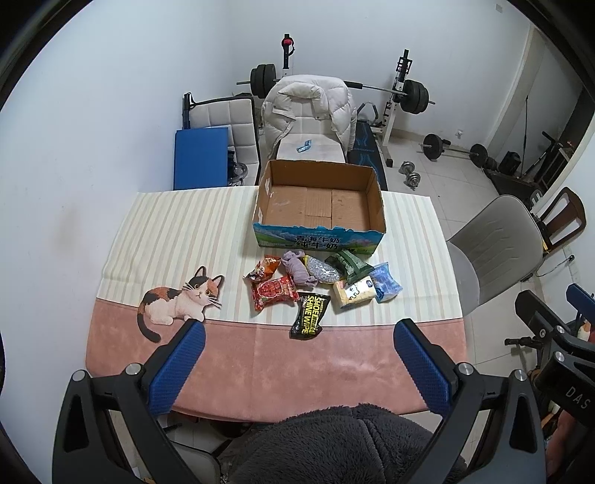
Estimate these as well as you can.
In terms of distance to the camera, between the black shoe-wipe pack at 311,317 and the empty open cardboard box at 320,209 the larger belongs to the empty open cardboard box.
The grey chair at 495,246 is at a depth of thirty inches.
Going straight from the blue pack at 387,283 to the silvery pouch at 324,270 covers seven inches.
